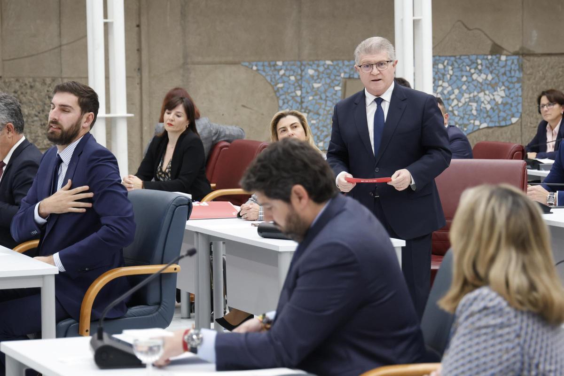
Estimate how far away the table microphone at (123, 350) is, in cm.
357.2
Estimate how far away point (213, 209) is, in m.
8.444
